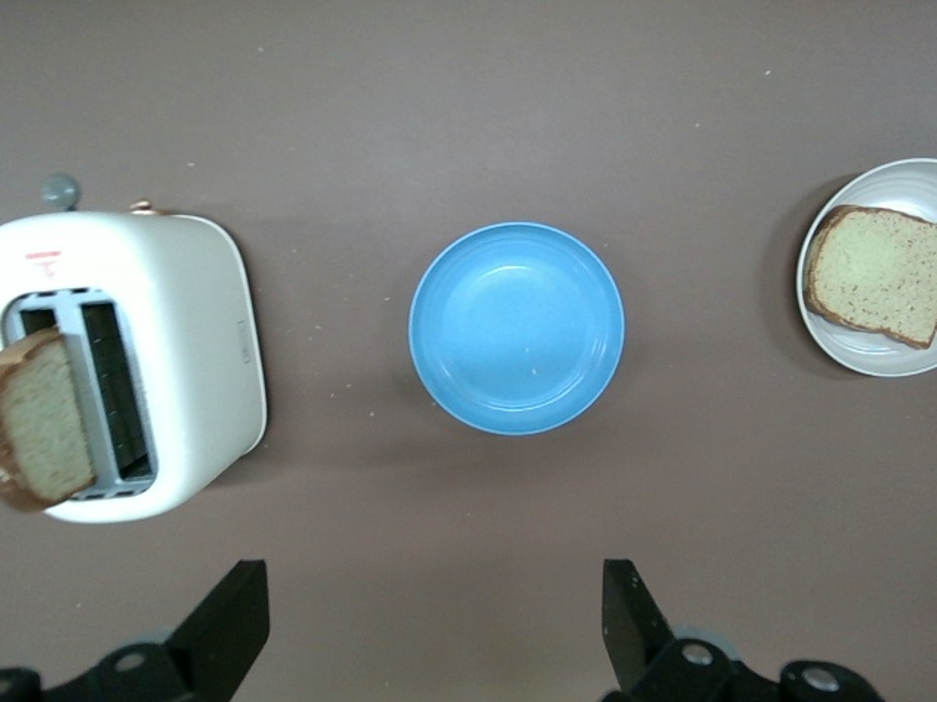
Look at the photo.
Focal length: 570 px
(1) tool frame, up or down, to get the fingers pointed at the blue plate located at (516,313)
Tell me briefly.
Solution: The gripper should go up.
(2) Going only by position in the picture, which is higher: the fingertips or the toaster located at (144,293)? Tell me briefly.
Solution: The toaster located at (144,293) is higher in the picture.
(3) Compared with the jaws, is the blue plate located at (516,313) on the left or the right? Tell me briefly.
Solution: The blue plate? right.
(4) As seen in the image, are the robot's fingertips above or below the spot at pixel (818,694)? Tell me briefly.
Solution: In the image, the robot's fingertips are above the spot at pixel (818,694).
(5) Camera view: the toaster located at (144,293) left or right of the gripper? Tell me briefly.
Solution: My answer: left.
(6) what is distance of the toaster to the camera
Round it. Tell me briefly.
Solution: It's roughly 38cm from the lens.
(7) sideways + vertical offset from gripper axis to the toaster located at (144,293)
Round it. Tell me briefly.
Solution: Move 21cm to the left and 9cm up.
